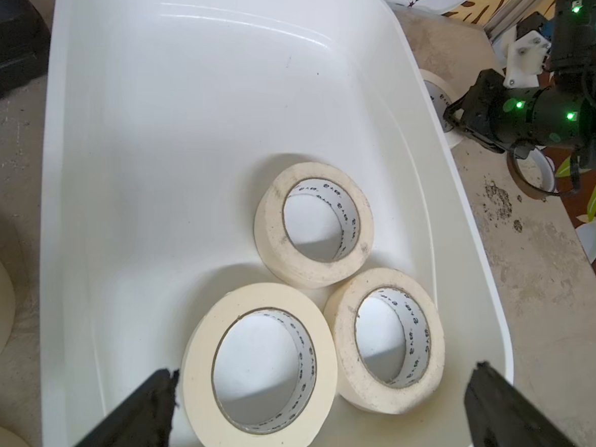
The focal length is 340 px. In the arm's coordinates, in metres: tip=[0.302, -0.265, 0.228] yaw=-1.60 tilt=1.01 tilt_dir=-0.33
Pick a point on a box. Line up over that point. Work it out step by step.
Box: pixel (161, 81)
Going straight down, the gripper lands at: (214, 386)
Error right in the picture: about -0.087 m
Error up in the picture: about 0.255 m
Picture right, in the arm's axes = (cos(yaw), sin(yaw)) = (cos(-1.60), sin(-1.60)) = (-0.029, -1.000)
Picture up, in the arm's axes = (-sin(yaw), cos(yaw)) = (1.000, -0.029)
Move = error right * picture right + error up * picture up = -0.087 * (-0.029, -1.000) + 0.255 * (1.000, -0.029) = (0.258, 0.080) m
New position = tip + move = (0.302, -0.265) + (0.258, 0.080) = (0.560, -0.185) m
Length of the move = sqrt(0.258^2 + 0.080^2) = 0.270 m
Already lined up (within 0.02 m)? 0.270 >= 0.02, so no
